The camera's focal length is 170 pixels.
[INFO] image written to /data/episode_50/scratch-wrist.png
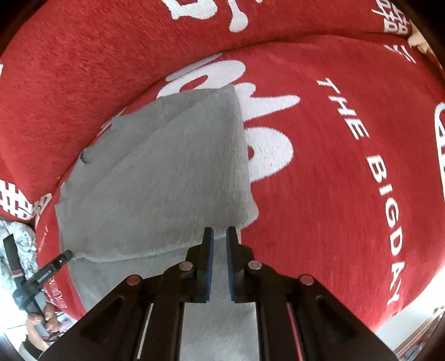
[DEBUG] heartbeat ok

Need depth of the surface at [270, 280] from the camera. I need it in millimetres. About 66 millimetres.
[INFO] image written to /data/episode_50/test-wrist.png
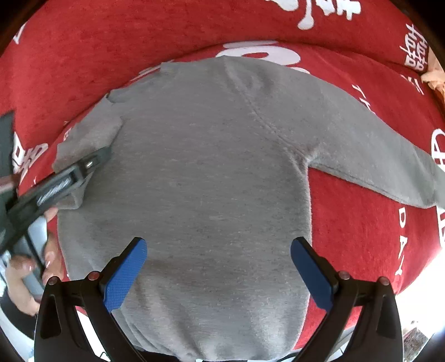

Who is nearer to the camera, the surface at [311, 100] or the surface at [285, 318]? The surface at [285, 318].
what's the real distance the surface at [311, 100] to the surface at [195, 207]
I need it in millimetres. About 207 millimetres.
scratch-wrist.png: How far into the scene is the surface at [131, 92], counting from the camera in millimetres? About 255 millimetres.
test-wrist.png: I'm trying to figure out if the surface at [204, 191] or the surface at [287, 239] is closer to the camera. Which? The surface at [287, 239].
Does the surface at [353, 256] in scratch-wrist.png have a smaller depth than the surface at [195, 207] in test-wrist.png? Yes.
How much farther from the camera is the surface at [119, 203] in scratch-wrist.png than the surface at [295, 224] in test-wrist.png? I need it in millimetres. 42 millimetres.
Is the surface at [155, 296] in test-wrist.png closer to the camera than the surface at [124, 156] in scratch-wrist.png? Yes.
